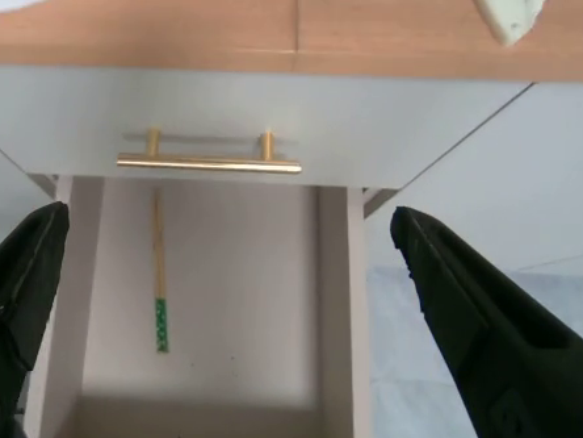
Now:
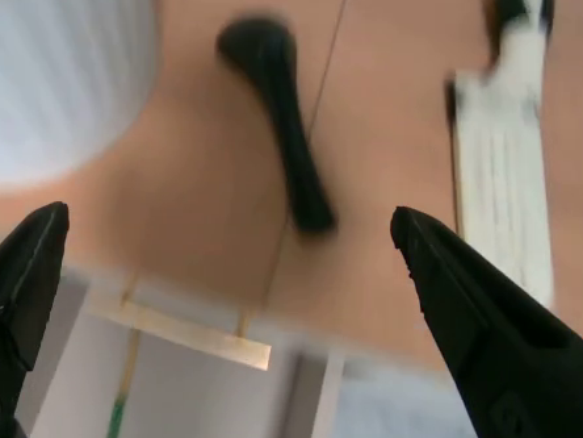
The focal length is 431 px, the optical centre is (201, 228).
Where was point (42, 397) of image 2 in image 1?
[88, 312]
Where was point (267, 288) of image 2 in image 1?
[296, 27]
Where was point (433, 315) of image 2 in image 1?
on the gripper
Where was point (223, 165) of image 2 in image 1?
out of view
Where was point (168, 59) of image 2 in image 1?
out of view
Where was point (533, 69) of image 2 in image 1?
out of view
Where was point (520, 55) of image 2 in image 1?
out of view
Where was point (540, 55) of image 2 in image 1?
out of view
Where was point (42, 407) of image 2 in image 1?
[90, 320]
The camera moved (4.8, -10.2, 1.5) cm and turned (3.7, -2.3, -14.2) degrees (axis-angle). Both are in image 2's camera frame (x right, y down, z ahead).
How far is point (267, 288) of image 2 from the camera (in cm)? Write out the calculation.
In image 1: (296, 27)
Lens distortion: small
Without the rotation = (296, 27) rotated by (-3.7, 2.3, 14.2) degrees = (354, 88)
Shift in y = 88 − 288 = -200 px
Pixels from centre = 88 − 228 = -140 px
Depth = (focal length × move down − pixels from centre × move ahead) / shift = (431 × (-10.2) − (-140) × 1.5) / (-200) = (-4396.2 − (-210)) / (-200) = -4186.2 / (-200) = 20.9 cm
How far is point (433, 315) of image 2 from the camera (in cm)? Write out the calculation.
In image 1: it moves with the camera, so can't triangulate
Depth ≈ 10.3 cm
